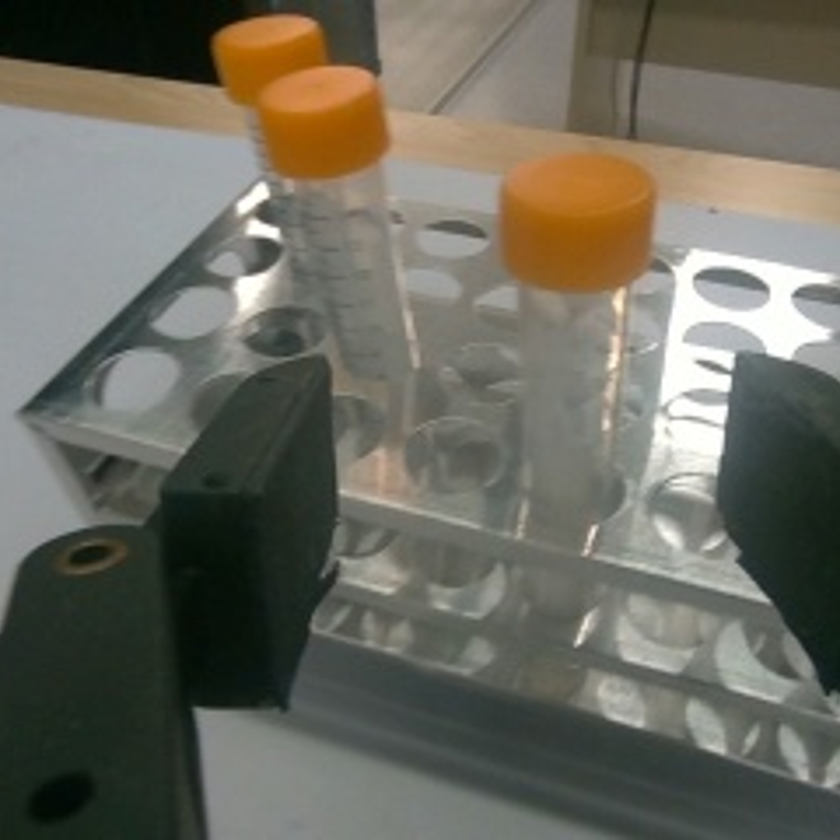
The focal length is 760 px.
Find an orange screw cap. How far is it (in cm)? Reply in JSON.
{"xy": [323, 124], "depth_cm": 11.9}
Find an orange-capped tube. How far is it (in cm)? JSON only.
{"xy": [575, 197], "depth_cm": 9.7}
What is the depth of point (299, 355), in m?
0.164
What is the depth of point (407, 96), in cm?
210.8
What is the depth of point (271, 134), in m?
0.123
